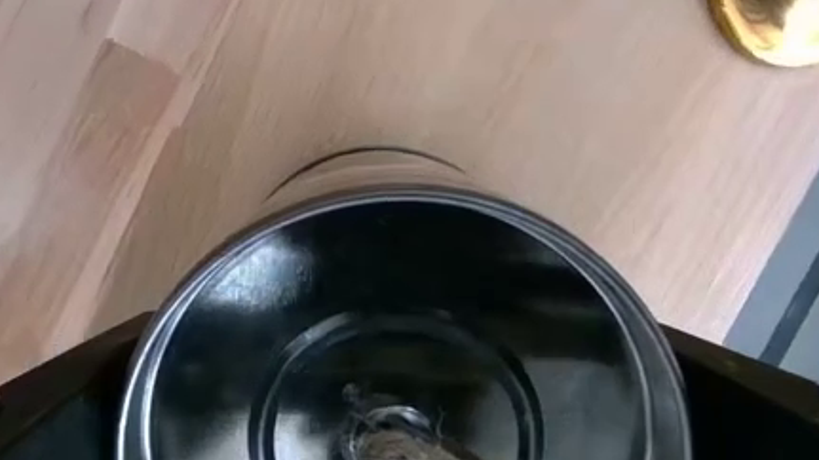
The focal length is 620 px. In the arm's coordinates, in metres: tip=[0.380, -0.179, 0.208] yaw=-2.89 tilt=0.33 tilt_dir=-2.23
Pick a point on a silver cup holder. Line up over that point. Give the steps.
Silver cup holder: at (396, 383)
Going straight down, the gripper lands at: (400, 336)
Offset right in the picture ~ -0.008 m
Offset up in the picture ~ 0.001 m
Picture right, in the arm's axes = (cos(yaw), sin(yaw)) = (cos(-2.89), sin(-2.89)) = (-0.969, -0.249)
Picture up, in the arm's axes = (-sin(yaw), cos(yaw)) = (0.249, -0.969)
Move = offset right * picture right + offset up * picture up = -0.008 * (-0.969, -0.249) + 0.001 * (0.249, -0.969) = (0.008, 0.001) m
New position = tip + move = (0.380, -0.179) + (0.008, 0.001) = (0.388, -0.178) m
Distance to move = sqrt(0.008**2 + 0.001**2) = 0.008 m
Lined up before moving (within 0.02 m)? 0.008 < 0.02, so yes
